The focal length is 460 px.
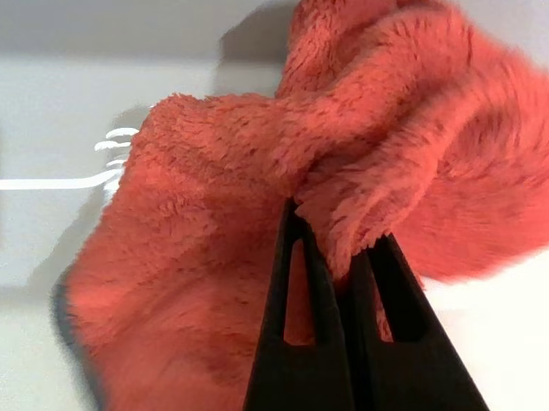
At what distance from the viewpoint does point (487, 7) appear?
16.3cm

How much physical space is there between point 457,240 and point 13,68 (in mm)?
135

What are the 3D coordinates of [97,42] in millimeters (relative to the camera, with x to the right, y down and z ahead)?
(-52, -48, 138)

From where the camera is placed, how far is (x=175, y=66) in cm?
14.1

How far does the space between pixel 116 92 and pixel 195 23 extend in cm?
3.2

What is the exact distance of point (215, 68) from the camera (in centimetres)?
14.4

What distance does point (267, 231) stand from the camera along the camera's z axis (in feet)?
0.43

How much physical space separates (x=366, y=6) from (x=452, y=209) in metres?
0.06

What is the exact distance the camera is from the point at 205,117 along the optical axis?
0.13 m

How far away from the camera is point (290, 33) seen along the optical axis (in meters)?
0.14

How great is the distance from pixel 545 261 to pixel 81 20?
18.1cm

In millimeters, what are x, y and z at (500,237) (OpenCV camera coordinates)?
(64, 9, 126)

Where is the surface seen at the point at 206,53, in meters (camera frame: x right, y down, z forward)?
(-0.021, -0.046, 0.143)

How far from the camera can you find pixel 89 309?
135 millimetres

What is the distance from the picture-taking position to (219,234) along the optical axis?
0.13m

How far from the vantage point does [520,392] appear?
169 mm

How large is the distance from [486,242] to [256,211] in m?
0.07

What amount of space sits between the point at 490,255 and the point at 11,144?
5.54 inches
